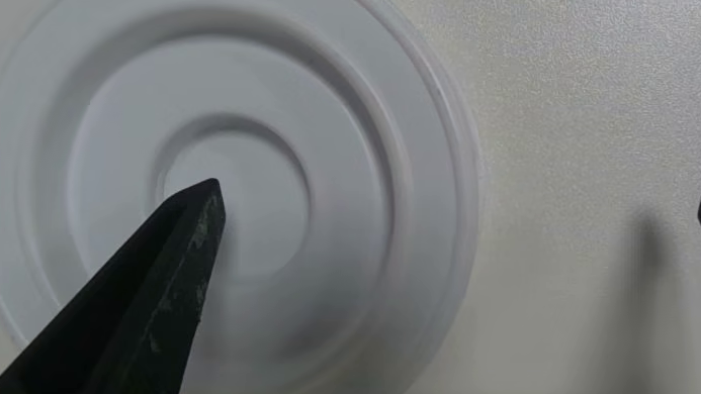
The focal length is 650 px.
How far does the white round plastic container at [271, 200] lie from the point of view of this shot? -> The z-distance from the camera to the white round plastic container at [271, 200] is 14.4cm.
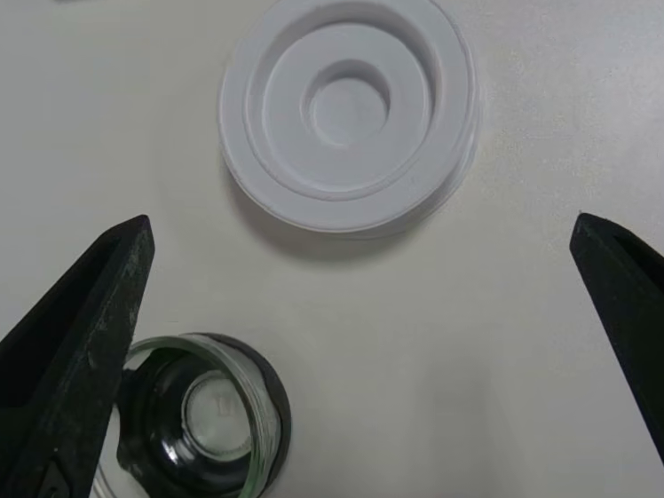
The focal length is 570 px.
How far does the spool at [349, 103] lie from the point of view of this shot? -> The z-distance from the camera to the spool at [349, 103] is 23.9cm.
